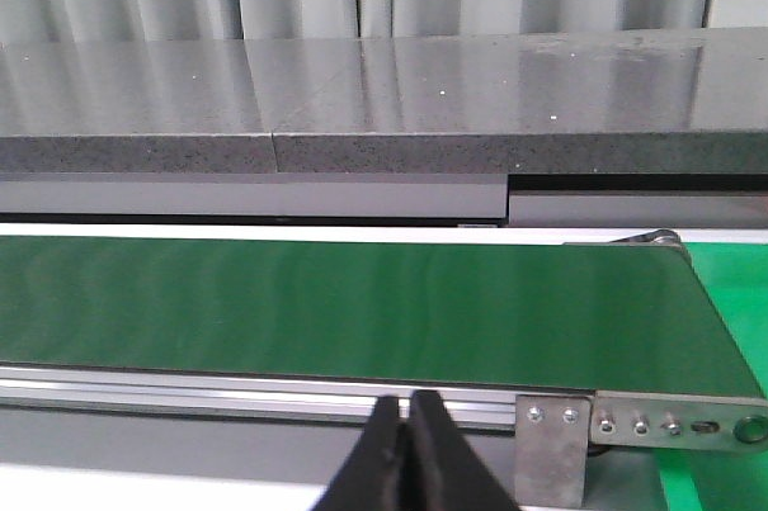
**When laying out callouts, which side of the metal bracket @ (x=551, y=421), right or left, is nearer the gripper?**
left

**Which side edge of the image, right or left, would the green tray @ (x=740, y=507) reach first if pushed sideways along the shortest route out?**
right

